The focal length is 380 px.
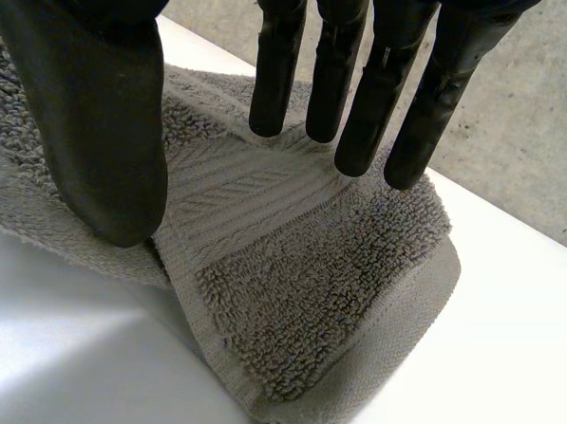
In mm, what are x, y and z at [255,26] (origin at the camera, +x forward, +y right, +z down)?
(667, -50, -336)

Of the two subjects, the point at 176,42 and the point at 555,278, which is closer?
the point at 555,278

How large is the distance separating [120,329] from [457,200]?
0.452 metres

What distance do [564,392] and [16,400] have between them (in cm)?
37.7

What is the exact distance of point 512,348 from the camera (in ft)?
1.053

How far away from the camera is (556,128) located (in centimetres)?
49.4

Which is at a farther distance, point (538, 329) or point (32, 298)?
point (538, 329)

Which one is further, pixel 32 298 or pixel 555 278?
pixel 555 278

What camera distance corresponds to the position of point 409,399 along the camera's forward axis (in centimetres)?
24.4

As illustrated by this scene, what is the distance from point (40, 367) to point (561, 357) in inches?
15.80

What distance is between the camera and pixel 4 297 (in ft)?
0.639

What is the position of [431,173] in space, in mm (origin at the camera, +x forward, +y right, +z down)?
(560, 221, -58)

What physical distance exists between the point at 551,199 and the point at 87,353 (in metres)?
0.577

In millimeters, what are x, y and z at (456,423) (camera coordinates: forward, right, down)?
(244, 112, 137)

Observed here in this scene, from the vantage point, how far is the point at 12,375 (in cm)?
17.1

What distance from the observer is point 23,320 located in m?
0.190

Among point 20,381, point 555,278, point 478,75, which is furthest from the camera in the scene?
point 478,75

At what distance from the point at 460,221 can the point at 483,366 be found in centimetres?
21.0

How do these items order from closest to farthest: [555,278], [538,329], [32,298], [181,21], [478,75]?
[32,298] → [538,329] → [555,278] → [478,75] → [181,21]

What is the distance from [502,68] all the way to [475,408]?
1.465 feet

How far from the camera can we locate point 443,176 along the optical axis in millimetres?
560

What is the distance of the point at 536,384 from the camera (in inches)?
11.77

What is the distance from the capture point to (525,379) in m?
0.299
